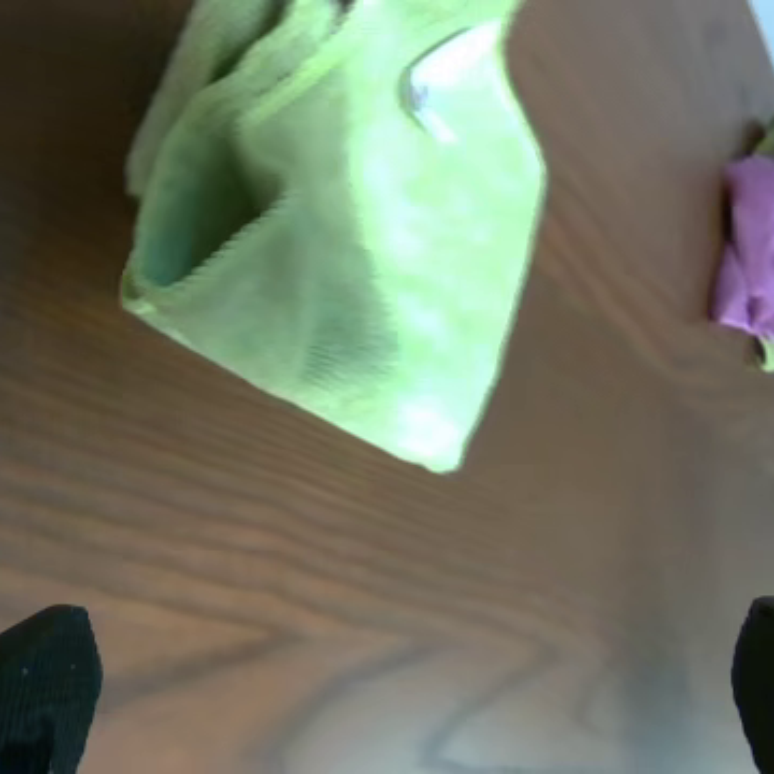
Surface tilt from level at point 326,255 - 28 deg
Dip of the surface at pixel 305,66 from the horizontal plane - 31 deg
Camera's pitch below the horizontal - 43 deg
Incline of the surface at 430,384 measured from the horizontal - 10 deg
